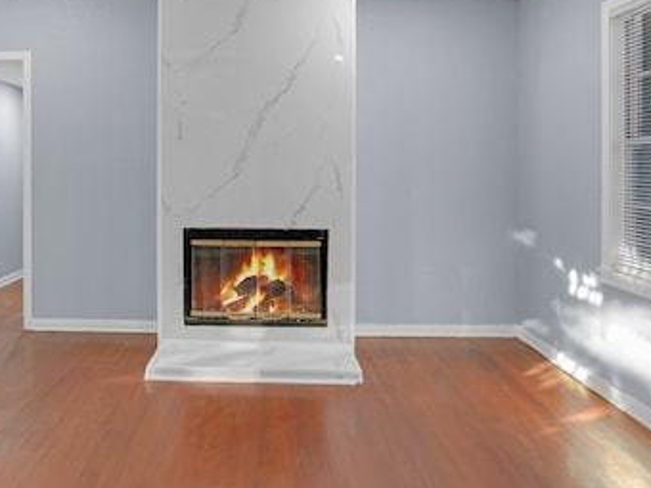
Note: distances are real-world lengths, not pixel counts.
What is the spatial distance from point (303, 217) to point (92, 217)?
1.68 meters

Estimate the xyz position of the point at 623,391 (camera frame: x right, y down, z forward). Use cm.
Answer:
(157, 78, 369)

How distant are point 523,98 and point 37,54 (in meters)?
3.75

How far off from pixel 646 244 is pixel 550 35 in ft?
5.44

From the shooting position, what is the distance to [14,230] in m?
6.31

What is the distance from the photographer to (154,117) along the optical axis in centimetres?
449

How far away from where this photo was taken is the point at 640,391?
3553 millimetres

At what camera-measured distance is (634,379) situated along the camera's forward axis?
3604mm

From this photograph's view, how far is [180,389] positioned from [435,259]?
2.31 m

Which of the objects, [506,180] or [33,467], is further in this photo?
[506,180]

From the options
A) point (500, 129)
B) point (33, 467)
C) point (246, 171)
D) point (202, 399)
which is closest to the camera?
point (33, 467)

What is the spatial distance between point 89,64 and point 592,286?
12.4ft

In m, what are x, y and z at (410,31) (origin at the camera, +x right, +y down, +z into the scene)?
(0.64, -1.65, 4.75)

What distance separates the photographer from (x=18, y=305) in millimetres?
5271

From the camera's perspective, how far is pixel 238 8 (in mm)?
3931

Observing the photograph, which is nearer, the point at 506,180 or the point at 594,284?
the point at 594,284

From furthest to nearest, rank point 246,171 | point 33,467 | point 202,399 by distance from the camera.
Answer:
point 246,171 > point 202,399 > point 33,467

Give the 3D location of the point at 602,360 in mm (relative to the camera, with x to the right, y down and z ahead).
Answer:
(1558, 658, 3916)

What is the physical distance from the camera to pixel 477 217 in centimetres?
497

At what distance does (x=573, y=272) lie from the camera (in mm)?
4263

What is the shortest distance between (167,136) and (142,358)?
1520mm

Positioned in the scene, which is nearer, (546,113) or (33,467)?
(33,467)

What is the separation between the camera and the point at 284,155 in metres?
4.09
